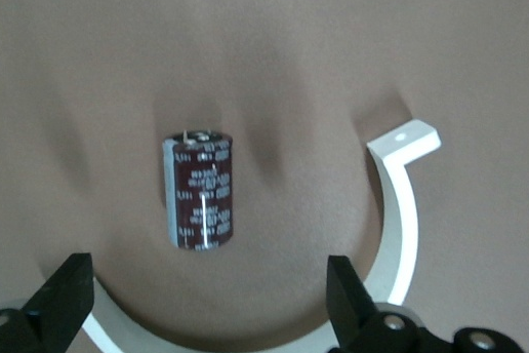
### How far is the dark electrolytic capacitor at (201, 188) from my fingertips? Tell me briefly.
I estimate 3.7 cm.

